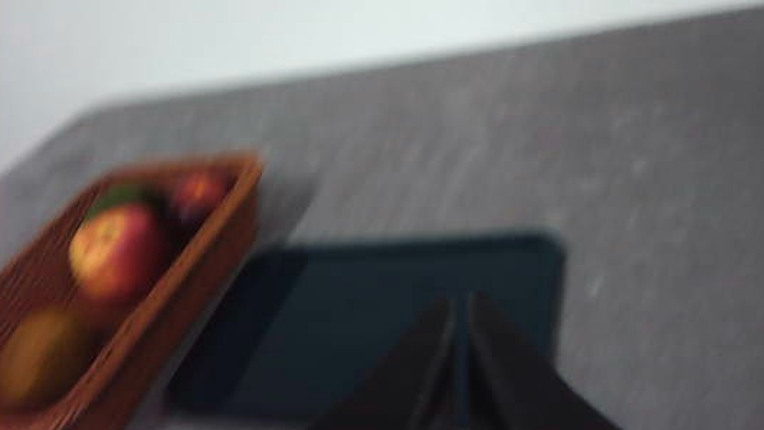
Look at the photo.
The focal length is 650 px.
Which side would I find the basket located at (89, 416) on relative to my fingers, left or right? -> left
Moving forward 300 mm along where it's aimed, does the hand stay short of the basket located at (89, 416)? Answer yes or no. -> no
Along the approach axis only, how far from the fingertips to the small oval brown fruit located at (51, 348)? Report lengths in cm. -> approximately 27.3 cm
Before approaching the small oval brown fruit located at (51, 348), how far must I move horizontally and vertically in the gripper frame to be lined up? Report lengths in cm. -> left by 28.4 cm, down by 21.6 cm
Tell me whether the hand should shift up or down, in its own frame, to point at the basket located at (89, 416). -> down
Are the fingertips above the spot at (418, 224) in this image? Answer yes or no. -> no
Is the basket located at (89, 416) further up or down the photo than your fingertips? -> down
